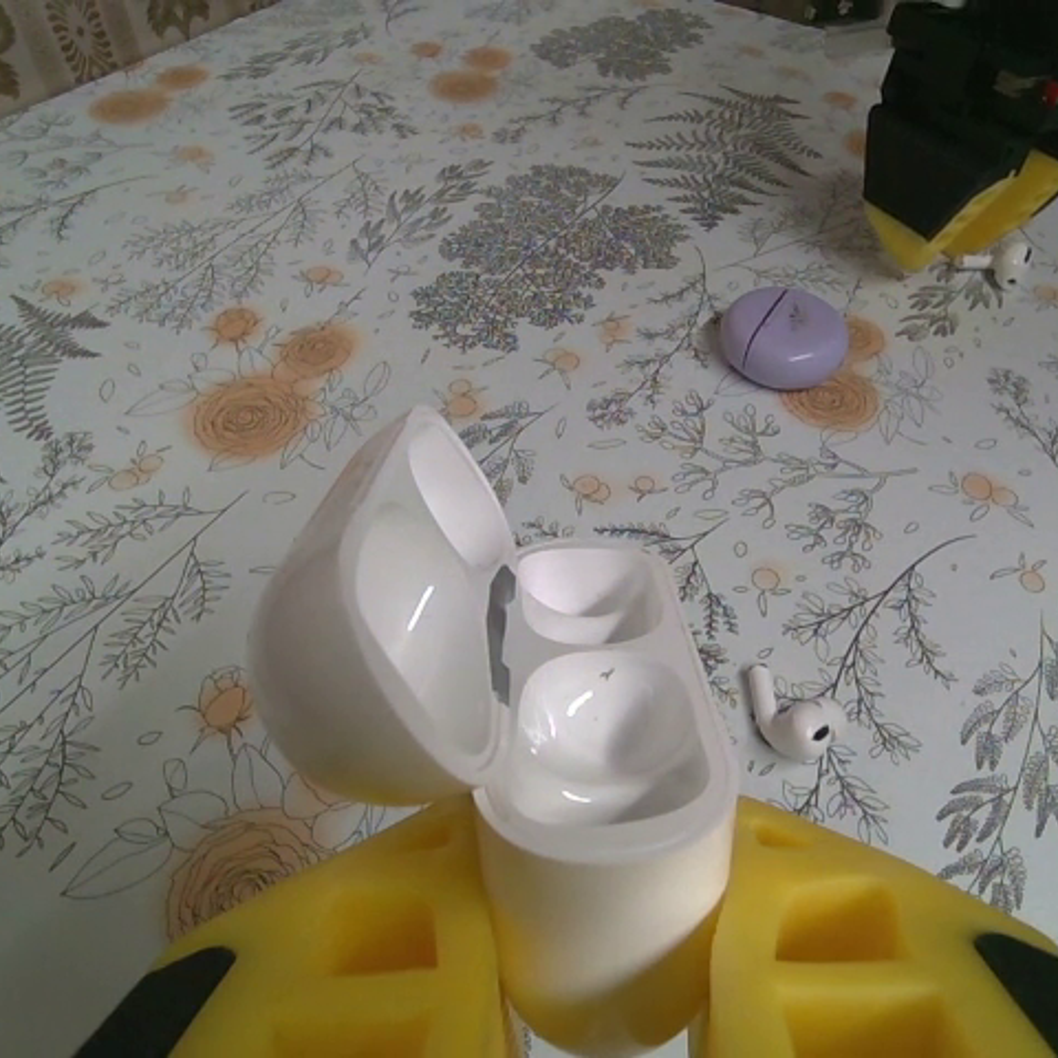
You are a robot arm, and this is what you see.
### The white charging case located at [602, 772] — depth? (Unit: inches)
That's 2.9in.

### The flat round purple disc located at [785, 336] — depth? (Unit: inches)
That's 12.8in.

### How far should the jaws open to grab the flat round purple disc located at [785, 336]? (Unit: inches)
roughly 2.0in

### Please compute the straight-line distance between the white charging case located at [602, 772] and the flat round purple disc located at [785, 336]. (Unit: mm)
About 280mm, straight-line.

